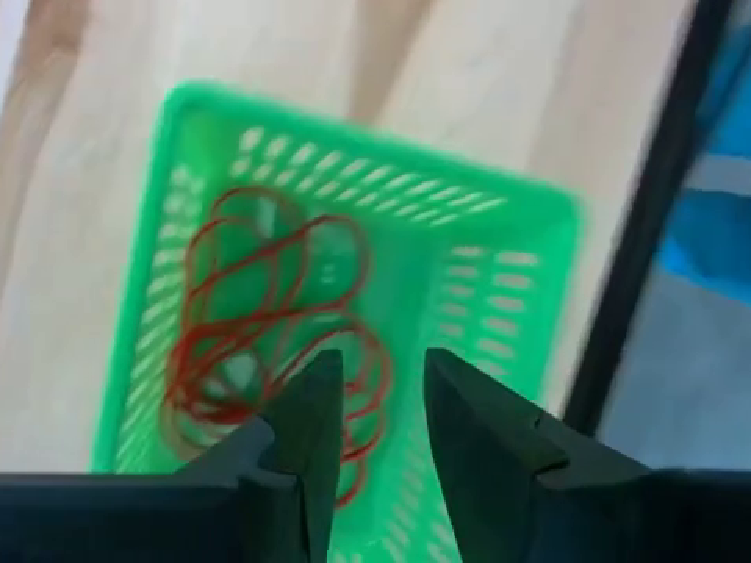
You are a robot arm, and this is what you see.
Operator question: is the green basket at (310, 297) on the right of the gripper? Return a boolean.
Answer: False
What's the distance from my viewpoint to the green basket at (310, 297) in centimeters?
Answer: Roughly 17.9 centimeters.
